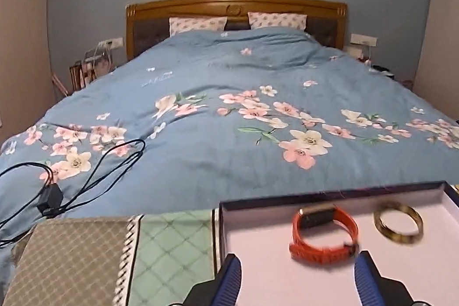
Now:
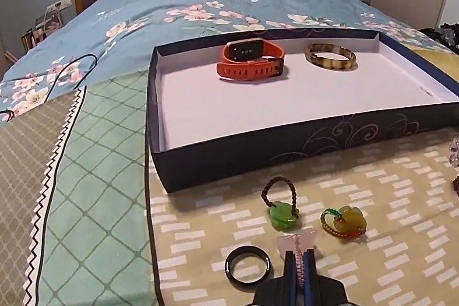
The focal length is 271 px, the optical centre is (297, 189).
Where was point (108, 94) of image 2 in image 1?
[167, 246]
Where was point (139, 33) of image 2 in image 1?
[191, 122]
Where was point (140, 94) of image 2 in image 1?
[205, 259]
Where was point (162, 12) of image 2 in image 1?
[215, 95]
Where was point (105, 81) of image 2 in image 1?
[162, 221]
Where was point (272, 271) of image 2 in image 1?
out of view
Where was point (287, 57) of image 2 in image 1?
[356, 221]
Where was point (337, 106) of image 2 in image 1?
hidden
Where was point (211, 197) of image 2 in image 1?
out of view
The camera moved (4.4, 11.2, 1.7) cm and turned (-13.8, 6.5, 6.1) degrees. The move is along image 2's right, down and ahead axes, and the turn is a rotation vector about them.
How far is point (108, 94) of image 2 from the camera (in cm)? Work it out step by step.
Match in image 1: (167, 246)
Lens distortion: too large to triangulate
Depth: about 21.7 cm
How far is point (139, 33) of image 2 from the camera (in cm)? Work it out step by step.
Match in image 1: (191, 122)
Lens distortion: too large to triangulate
Depth: about 45.9 cm
